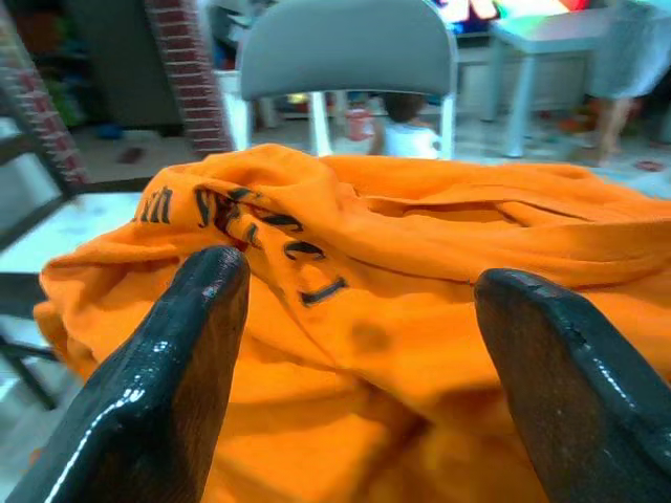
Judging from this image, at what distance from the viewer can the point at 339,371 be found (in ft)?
0.601

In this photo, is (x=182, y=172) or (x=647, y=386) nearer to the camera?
(x=647, y=386)

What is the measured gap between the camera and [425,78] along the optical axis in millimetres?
810

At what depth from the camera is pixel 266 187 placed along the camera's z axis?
0.247 m

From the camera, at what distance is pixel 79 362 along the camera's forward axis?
218 mm

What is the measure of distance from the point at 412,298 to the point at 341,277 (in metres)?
0.040

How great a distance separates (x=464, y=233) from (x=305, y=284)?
81mm

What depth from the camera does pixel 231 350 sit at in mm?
90

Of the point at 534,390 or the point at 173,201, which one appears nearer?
the point at 534,390

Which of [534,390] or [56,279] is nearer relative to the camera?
[534,390]

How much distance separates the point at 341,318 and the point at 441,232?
0.209 feet

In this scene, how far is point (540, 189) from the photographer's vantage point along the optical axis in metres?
0.230

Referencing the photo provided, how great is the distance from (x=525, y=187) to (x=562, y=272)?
0.079 metres

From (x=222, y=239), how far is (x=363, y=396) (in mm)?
115

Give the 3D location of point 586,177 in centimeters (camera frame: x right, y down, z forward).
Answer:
(15.1, -4.5, 25.7)

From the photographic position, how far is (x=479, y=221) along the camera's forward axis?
235mm

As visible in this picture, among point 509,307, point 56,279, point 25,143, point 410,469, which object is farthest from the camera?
point 25,143

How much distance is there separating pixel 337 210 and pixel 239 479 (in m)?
0.131

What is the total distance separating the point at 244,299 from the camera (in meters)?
0.103

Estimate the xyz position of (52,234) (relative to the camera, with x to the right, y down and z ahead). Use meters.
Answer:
(-0.568, -0.035, 0.845)

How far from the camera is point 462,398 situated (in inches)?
5.52

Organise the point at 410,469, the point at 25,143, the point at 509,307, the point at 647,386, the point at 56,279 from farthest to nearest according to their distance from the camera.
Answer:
the point at 25,143 > the point at 56,279 > the point at 410,469 > the point at 509,307 > the point at 647,386

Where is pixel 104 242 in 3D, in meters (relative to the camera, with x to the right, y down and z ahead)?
(-0.129, -0.005, 0.233)
